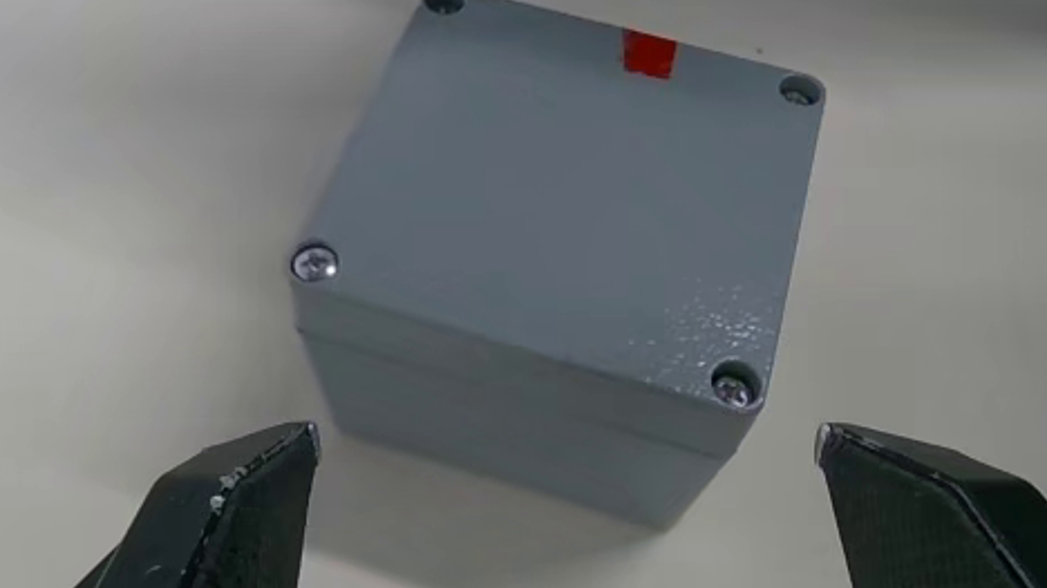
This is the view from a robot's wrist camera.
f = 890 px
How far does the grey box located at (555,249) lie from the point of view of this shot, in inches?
The distance from the camera to the grey box located at (555,249) is 5.6 in.
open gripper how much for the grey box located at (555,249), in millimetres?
In reality, the grey box located at (555,249) is 76 mm wide.
